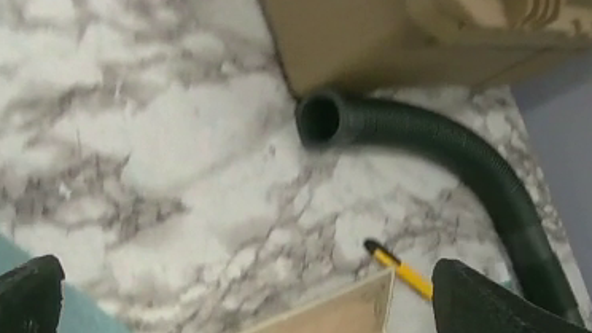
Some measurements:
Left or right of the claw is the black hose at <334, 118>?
right

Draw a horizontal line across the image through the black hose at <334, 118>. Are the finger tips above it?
no

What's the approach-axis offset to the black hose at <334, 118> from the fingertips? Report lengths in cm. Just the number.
31

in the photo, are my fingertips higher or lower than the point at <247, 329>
higher

